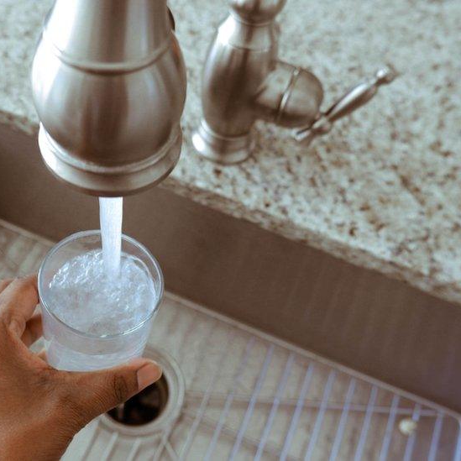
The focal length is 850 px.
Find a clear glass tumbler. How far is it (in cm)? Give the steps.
Position in the image: (80, 341)
Edges: (86, 369), (98, 230)
Size in pixels = √((98 − 86)² + (369 − 230)²) = 140 px
Actual size ≈ 9.2 cm
Distance from the camera = focal length × actual size ÷ size in pixels = 850 × 9.2 ÷ 140 = 55.9 cm
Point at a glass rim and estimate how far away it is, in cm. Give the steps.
Position in the image: (123, 238)
Edges: (39, 271), (161, 293)
Size in pixels = √((161 − 39)² + (293 − 271)²) = 124 px
Actual size ≈ 8.2 cm
Distance from the camera = focal length × actual size ÷ size in pixels = 850 × 8.2 ÷ 124 = 56.2 cm
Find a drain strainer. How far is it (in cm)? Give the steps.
Position in the image: (150, 401)
Edges: (123, 433), (179, 366)
Size in pixels = √((179 − 123)² + (433 − 366)²) = 87 px
Actual size ≈ 7.2 cm
Distance from the camera = focal length × actual size ÷ size in pixels = 850 × 7.2 ÷ 87 = 70.3 cm
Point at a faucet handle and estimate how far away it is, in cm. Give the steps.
Position in the image: (346, 105)
Edges: (297, 141), (393, 69)
Size in pixels = √((393 − 297)² + (141 − 69)²) = 120 px
Actual size ≈ 7.6 cm
Distance from the camera = focal length × actual size ÷ size in pixels = 850 × 7.6 ÷ 120 = 53.8 cm
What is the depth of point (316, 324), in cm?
69.0
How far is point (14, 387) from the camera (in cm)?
51.5
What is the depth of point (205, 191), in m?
0.598
